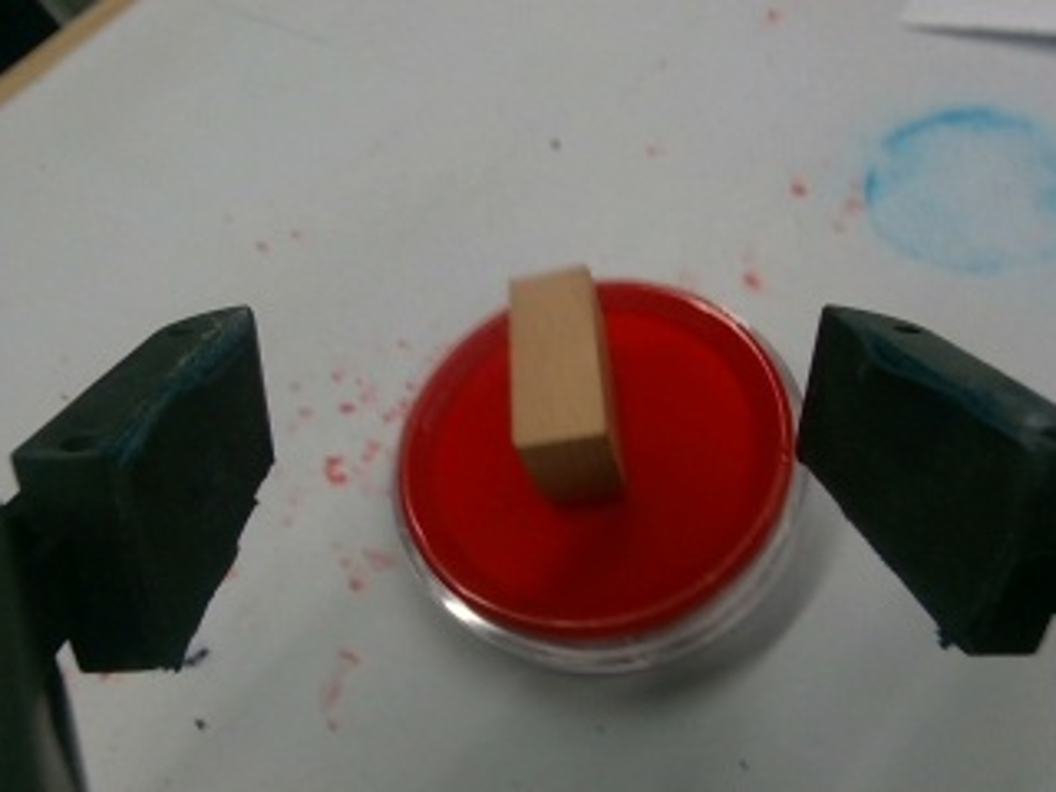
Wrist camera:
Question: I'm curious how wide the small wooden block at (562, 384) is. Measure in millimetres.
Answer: My estimate is 15 millimetres.

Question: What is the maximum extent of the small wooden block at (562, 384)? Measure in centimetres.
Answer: I'd put the small wooden block at (562, 384) at 4.0 centimetres.

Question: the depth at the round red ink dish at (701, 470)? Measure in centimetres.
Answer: That's 12.7 centimetres.

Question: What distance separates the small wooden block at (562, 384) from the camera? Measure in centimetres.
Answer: Looks like 11.5 centimetres.

